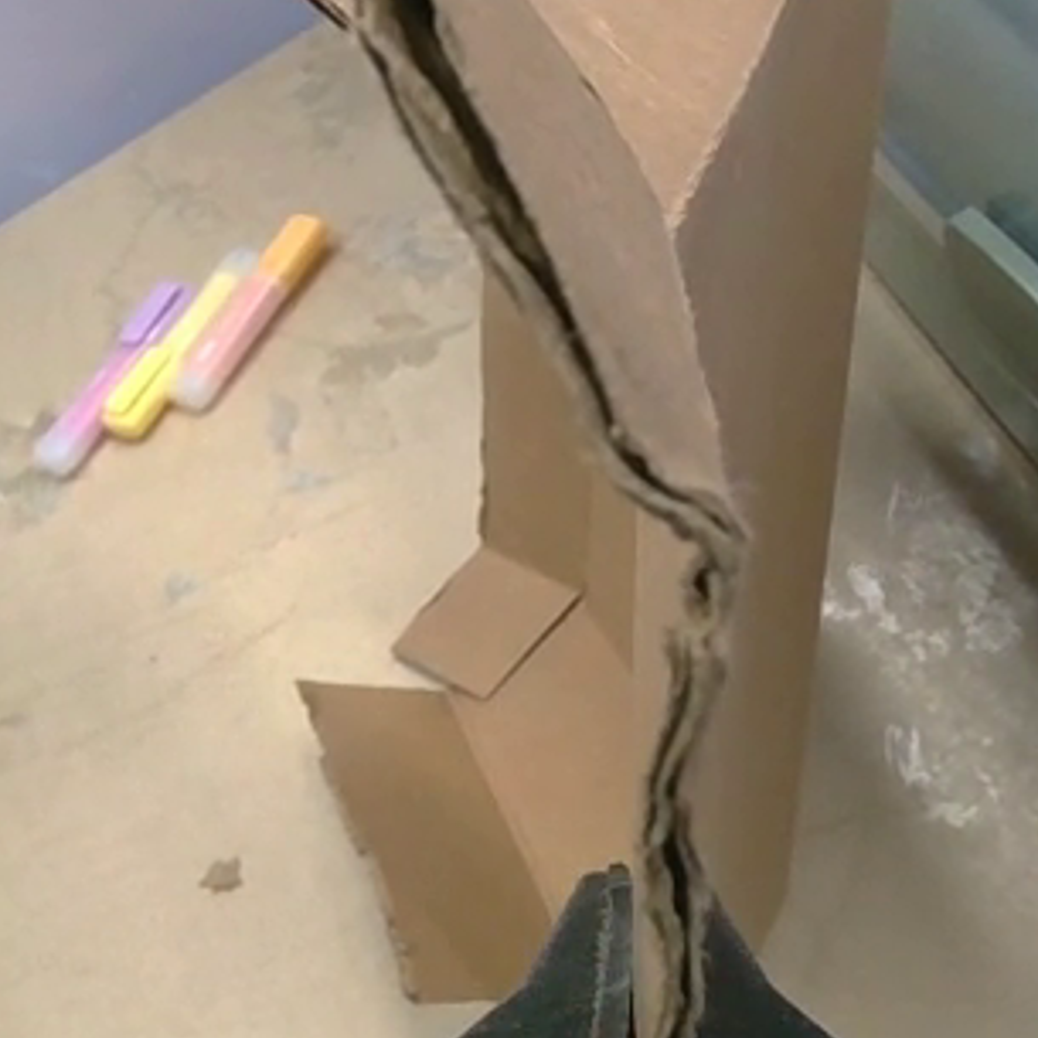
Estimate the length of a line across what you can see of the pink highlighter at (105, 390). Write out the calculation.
Actual size ≈ 11.2 cm
Edge pixels: (48, 471), (178, 288)
Size in pixels = √((178 − 48)² + (471 − 288)²) = 224 px
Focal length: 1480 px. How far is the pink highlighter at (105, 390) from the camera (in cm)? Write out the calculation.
Depth = focal length × actual size / size in pixels = 1480 × 11.2 / 224 = 74.0 cm
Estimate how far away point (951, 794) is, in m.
0.491
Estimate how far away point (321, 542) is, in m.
0.633
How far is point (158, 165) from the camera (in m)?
0.833
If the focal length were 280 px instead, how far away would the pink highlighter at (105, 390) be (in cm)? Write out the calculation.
Depth = focal length × actual size / size in pixels = 280 × 11.2 / 224 = 14.0 cm
